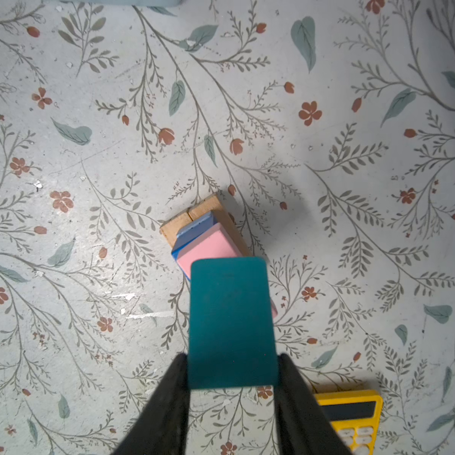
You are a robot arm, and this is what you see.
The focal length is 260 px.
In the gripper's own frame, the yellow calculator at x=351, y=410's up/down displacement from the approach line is 17 cm down.
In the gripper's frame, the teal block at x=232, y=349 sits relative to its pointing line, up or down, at 1 cm up.
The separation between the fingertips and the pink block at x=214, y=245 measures 6 cm.
